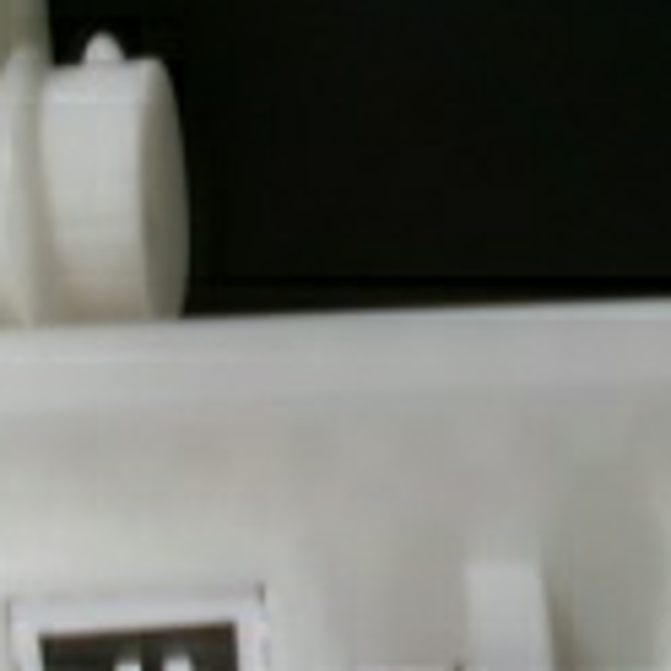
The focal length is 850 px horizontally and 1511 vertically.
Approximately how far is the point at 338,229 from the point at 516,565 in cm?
5.4

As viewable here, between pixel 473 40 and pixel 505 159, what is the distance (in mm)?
12

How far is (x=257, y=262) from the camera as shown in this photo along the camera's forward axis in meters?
0.147

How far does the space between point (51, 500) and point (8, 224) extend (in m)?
0.020

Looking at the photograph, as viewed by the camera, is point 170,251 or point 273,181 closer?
point 170,251

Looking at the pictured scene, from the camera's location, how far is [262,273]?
148 millimetres

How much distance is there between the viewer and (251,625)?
10.8cm

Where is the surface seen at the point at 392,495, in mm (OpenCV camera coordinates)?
(7, 11, 104)

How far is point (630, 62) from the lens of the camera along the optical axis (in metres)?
0.135

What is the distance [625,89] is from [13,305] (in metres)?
0.092

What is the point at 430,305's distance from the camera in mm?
146

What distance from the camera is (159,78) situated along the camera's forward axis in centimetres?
11.8

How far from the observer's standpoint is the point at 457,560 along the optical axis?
105 mm

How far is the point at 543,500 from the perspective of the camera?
4.02 inches

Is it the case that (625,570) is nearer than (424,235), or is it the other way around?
(625,570)

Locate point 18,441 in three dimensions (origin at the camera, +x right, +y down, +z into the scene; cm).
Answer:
(-3.7, 0.7, 10.6)

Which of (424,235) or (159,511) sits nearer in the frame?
(159,511)

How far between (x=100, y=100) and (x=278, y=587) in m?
0.041

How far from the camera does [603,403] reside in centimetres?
9.9

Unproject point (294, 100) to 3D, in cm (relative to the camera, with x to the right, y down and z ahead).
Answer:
(-0.7, -2.2, 14.2)
